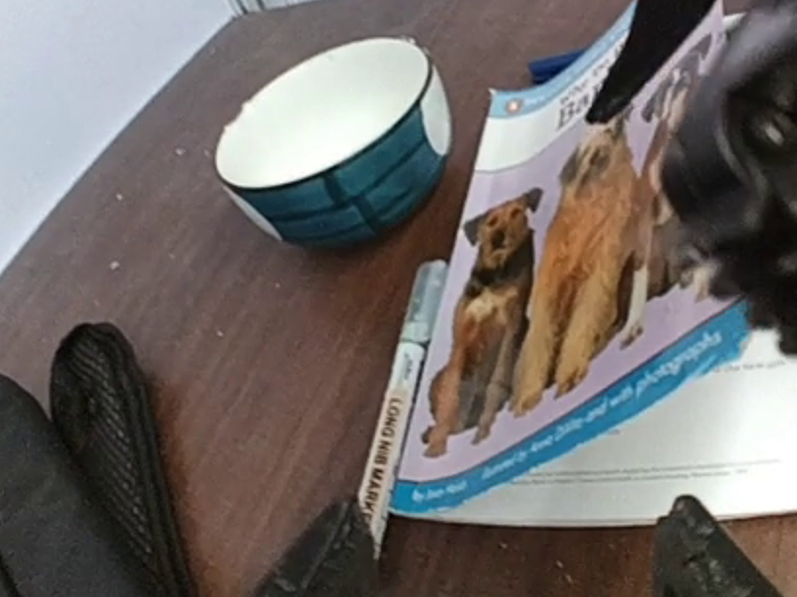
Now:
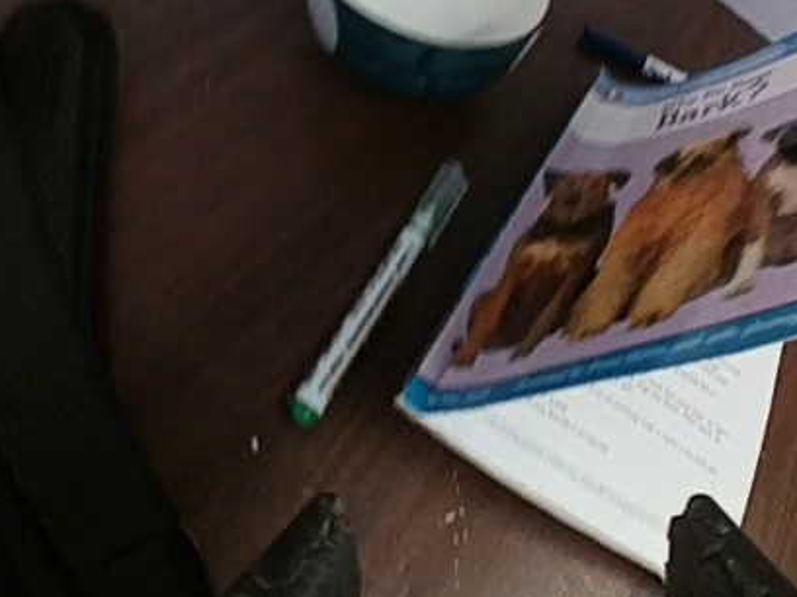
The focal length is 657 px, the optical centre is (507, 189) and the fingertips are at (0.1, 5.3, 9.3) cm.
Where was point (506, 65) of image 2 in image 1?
[426, 146]
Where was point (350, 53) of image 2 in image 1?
[287, 229]
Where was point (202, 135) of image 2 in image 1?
[226, 372]
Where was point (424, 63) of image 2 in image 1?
[337, 192]
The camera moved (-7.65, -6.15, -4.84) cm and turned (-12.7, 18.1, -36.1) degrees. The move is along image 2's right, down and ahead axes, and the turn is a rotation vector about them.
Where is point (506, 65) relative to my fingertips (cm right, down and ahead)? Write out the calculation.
In image 1: (426, 146)
Lens distortion: small
With the camera's turn undone = (426, 146) rotated by (12.7, -18.1, 36.1) degrees = (301, -122)
Shift in x = 301 - 506 = -205 px
Pixels from centre = 301 - 507 = -206 px
Depth = (focal length * move right - pixels from centre * move ahead) / shift = (657 * (-7.65) - (-206) * (-4.84)) / (-205) = (-5026.05 - 997.04) / (-205) = -6023.09 / (-205) = 29.4 cm
Right of the camera = (x - centre x) * depth / focal length = (506 - 507) * 29.4 / 657 = 0.0 cm
Down from the camera = (y - centre y) * depth / focal length = (65 - 189) * 29.4 / 657 = -5.5 cm
Offset = (right, down, depth) - fingertips = (0.0, -5.5, 29.4) - (0.1, 5.3, 9.3) = (-0.1, -10.8, 20.1) cm
Would closing now pinch that exact spot? no
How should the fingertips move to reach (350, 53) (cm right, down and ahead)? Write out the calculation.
In image 1: (287, 229)
Lens distortion: small
With the camera's turn undone = (287, 229) rotated by (12.7, -18.1, 36.1) degrees = (94, -157)
Shift in x = 94 - 350 = -256 px
Pixels from centre = 94 - 507 = -413 px
Depth = (focal length * move right - pixels from centre * move ahead) / shift = (657 * (-7.65) - (-413) * (-4.84)) / (-256) = (-5026.05 - 1998.92) / (-256) = -7024.97 / (-256) = 27.4 cm
Right of the camera ≈ -6.8 cm
Down from the camera ≈ -5.9 cm
Offset = (right, down, depth) - fingertips = (-6.8, -5.9, 27.4) - (0.1, 5.3, 9.3) = (-6.9, -11.2, 18.1) cm
Would closing now pinch that exact spot? no
